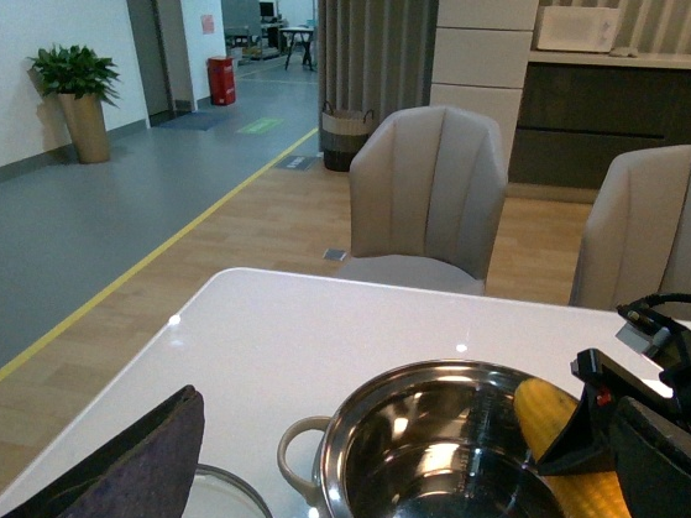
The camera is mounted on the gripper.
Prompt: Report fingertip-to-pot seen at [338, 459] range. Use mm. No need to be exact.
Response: 278 mm

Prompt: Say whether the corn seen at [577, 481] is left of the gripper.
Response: no

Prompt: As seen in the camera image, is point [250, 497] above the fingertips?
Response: no

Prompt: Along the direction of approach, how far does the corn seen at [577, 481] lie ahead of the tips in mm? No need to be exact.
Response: 120 mm

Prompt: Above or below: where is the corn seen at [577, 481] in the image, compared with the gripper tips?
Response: below

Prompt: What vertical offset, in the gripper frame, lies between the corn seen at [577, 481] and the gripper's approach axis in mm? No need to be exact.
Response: down 165 mm

